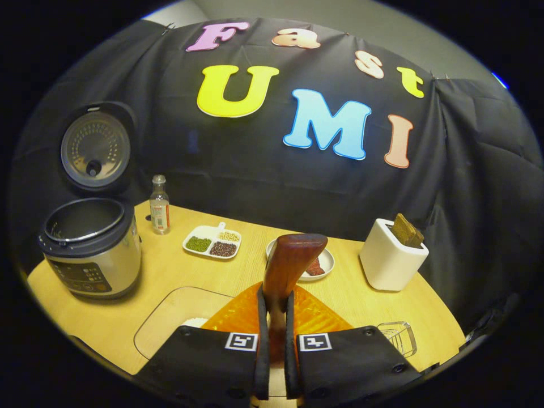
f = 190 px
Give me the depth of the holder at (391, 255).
14.4 inches.
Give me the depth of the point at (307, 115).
26.8 inches.
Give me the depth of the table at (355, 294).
14.6 inches.
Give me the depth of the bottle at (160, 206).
18.5 inches.
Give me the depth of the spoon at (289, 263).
3.8 inches.
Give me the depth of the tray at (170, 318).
9.1 inches.
